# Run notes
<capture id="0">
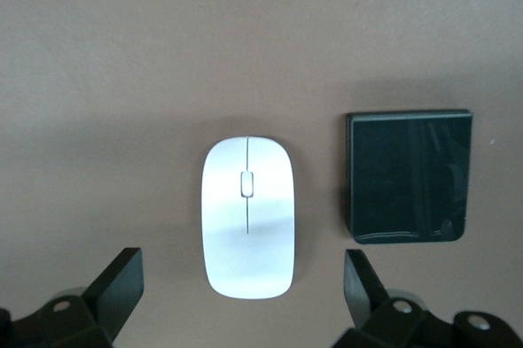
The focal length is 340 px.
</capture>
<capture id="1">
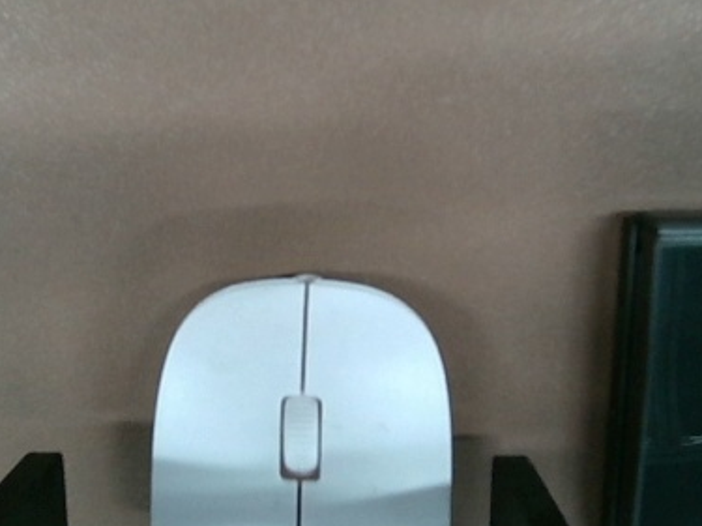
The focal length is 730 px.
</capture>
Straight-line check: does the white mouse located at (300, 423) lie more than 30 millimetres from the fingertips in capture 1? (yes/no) Yes
